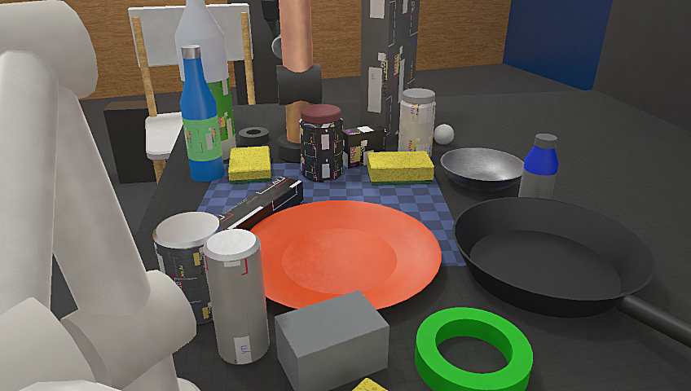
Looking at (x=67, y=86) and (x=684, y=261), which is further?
(x=684, y=261)

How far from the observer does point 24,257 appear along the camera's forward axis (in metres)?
0.221

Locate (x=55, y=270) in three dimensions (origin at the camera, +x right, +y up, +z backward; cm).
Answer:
(-104.8, -26.9, -179.2)

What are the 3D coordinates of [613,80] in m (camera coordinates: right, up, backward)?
(0.738, 0.317, -1.365)

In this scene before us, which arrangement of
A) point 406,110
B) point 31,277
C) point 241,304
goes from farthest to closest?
point 406,110, point 241,304, point 31,277

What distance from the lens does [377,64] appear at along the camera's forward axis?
3.212 ft

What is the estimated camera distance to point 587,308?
54.5cm

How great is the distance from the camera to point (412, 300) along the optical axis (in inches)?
23.48

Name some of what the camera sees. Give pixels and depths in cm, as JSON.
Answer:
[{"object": "sponge", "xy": [400, 168], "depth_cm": 86.5}, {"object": "jar", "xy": [321, 142], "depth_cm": 84.9}, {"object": "block", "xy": [332, 342], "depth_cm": 45.7}]

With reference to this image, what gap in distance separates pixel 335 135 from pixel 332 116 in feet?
0.111

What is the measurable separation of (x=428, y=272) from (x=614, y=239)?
0.266 metres

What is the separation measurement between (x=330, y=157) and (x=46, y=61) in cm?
58.5

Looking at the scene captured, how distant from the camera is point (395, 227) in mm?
724

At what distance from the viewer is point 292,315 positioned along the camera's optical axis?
1.605 ft

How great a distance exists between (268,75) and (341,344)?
259.3 cm

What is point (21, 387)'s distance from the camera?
18.2 centimetres

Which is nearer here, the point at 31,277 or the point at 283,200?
the point at 31,277

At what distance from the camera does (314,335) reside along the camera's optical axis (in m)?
0.465
